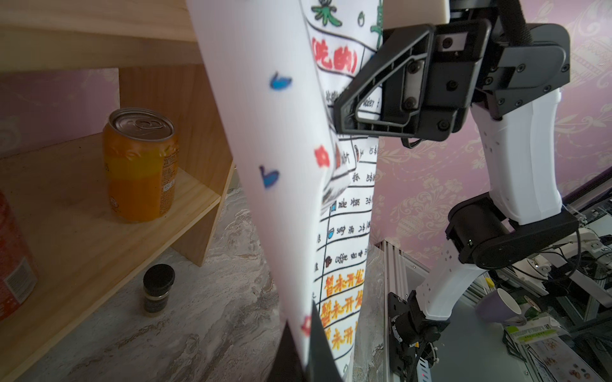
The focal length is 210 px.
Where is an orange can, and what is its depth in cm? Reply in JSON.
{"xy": [139, 137], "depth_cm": 20.2}
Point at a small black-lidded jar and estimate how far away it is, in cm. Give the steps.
Pixel: (158, 280)
Edges: (143, 285), (168, 293)
Size in pixels = sqrt((168 - 143)**2 + (293 - 285)**2) = 26 px
True size ~ 3.8 cm
Depth = focal length * true size / size in pixels = 210 * 3.8 / 26 = 30.7 cm
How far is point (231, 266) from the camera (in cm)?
50.5
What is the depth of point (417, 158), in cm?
67.9
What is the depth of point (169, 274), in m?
0.34
